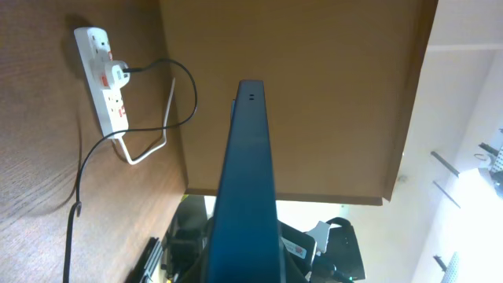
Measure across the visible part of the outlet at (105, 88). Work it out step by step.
True span ≈ 19.1 cm
Edge pixels: (89, 27), (116, 130)
Span in the image = √((116 − 89)² + (130 − 27)²) = 106 px
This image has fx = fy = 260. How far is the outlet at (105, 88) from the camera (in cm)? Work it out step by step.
Distance = focal length × true span / span in the image = 260 × 19.1 / 106 = 46.8 cm
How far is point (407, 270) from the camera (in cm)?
294.9
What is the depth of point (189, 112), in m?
0.92
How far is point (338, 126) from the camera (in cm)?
88.8
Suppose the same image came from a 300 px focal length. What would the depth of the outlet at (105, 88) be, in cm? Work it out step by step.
Distance = focal length × true span / span in the image = 300 × 19.1 / 106 = 54.1 cm
